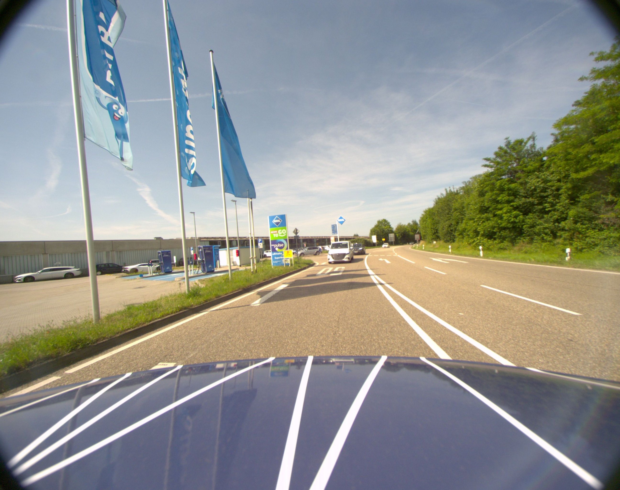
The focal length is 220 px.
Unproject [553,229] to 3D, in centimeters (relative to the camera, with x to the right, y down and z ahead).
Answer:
(1802, -131, 1618)

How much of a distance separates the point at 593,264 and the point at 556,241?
6.74m

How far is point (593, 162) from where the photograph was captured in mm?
14514

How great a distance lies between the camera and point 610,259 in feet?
38.1

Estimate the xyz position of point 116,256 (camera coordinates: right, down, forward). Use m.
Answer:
(-27.99, 1.29, 31.22)

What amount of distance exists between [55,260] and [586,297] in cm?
4393

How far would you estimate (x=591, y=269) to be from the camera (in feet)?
34.4

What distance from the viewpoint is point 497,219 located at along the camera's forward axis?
2085 cm

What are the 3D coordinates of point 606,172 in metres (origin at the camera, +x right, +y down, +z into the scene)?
(17.54, -4.44, 12.94)

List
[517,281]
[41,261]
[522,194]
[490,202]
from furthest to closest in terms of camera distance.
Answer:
1. [41,261]
2. [490,202]
3. [522,194]
4. [517,281]

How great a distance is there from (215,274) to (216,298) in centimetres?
1195

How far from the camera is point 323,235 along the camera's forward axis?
260 feet

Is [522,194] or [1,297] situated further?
[522,194]

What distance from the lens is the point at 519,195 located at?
1853 cm

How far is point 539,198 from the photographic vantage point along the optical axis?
16845mm

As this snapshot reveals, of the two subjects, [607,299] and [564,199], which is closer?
[607,299]

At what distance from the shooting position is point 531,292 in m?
6.83

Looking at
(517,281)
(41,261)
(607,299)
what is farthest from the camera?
(41,261)

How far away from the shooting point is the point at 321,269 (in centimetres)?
1542

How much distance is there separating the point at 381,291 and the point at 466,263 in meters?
12.1

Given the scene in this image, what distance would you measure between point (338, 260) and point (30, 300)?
18.9 m

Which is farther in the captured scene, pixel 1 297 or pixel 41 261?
pixel 41 261

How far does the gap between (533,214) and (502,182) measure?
353 cm
